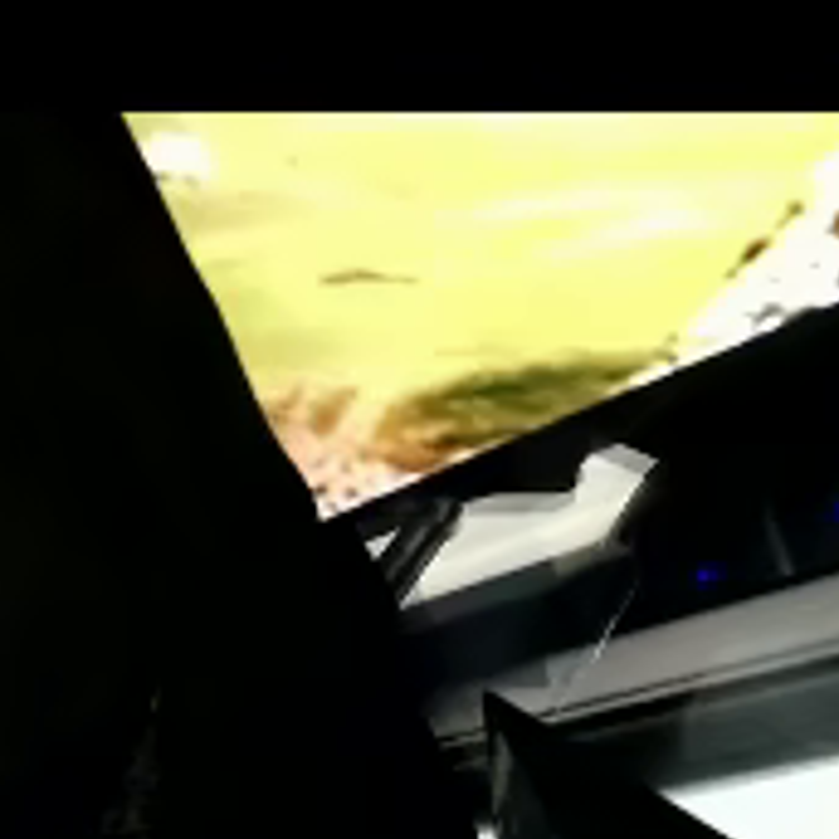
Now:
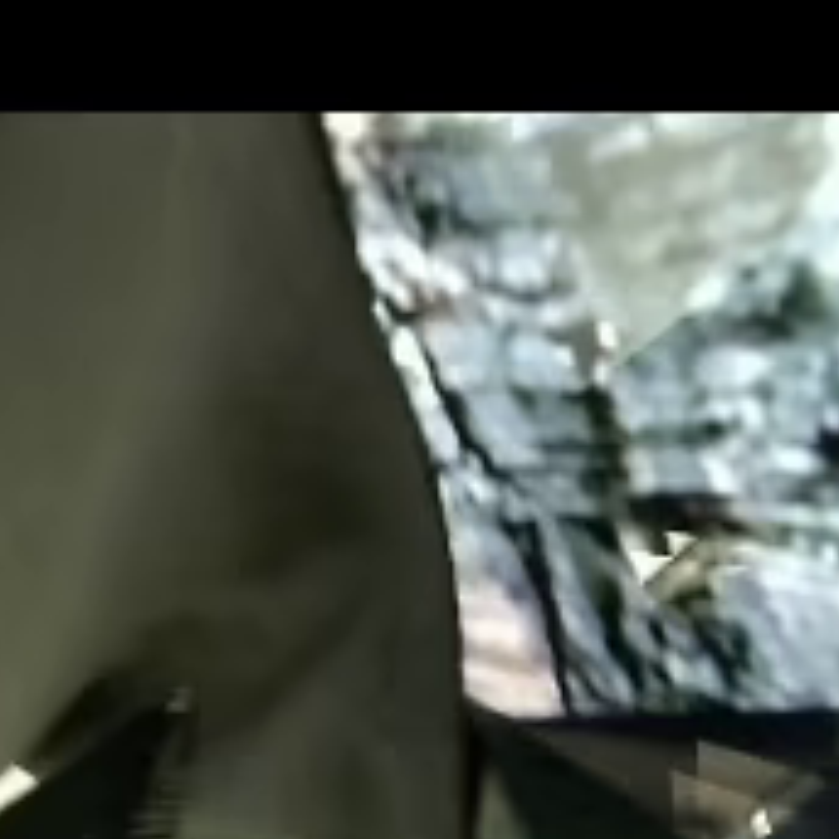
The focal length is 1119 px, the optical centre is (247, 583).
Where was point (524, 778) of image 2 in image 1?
on the gripper
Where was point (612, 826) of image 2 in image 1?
on the gripper
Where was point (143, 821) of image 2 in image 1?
on the gripper
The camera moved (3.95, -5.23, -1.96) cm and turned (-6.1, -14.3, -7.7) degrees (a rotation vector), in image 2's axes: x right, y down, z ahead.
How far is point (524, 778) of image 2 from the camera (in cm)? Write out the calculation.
In image 1: it moves with the camera, so can't triangulate
Depth ≈ 13.5 cm
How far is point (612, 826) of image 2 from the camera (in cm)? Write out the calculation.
In image 1: it moves with the camera, so can't triangulate
Depth ≈ 12.1 cm
